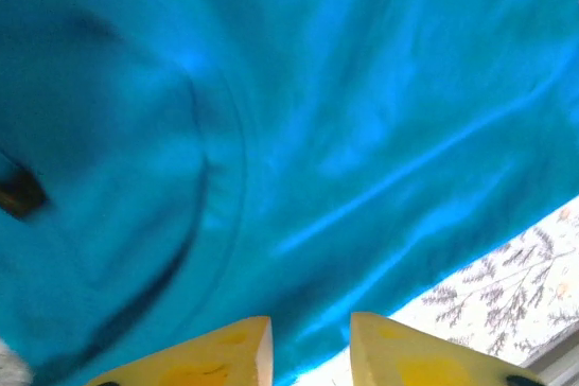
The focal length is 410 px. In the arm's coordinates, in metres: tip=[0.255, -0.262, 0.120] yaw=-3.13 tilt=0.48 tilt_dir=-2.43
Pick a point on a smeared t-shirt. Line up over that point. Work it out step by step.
Smeared t-shirt: pixel (311, 120)
Spot straight below the gripper: (236, 241)
Error right in the image ≈ 0.031 m
Error up in the image ≈ 0.048 m
Image right, in the arm's axes = (cos(yaw), sin(yaw)) = (cos(-3.13), sin(-3.13)) = (-1.000, -0.012)
Image up, in the arm's axes = (-sin(yaw), cos(yaw)) = (0.012, -1.000)
Move = error right * image right + error up * image up = 0.031 * (-1.000, -0.012) + 0.048 * (0.012, -1.000) = (-0.030, -0.048) m
Target = tip + move = (0.255, -0.262) + (-0.030, -0.048) = (0.225, -0.310) m
Distance to move = sqrt((-0.030)^2 + (-0.048)^2) = 0.057 m
Lined up already (within 0.02 m)? 0.057 >= 0.02, so no
